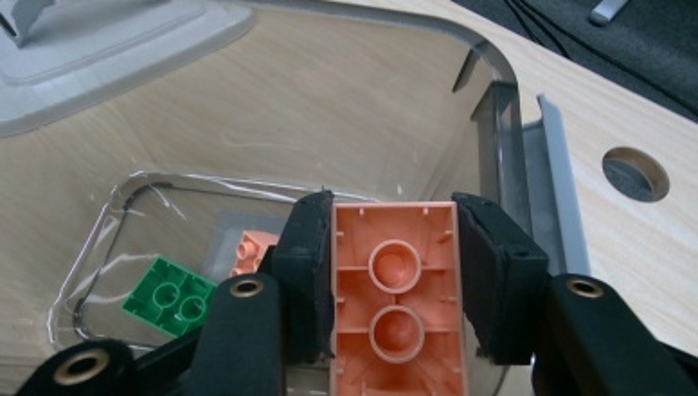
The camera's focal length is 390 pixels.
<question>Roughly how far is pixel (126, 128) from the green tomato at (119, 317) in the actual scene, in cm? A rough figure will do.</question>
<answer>I can't spot any green tomato.</answer>
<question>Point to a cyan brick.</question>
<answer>I don't see a cyan brick.</answer>
<question>distance from camera to the orange plastic brick at (396, 310), in cm? A rough figure will do.</question>
<answer>The orange plastic brick at (396, 310) sits about 9cm away.</answer>
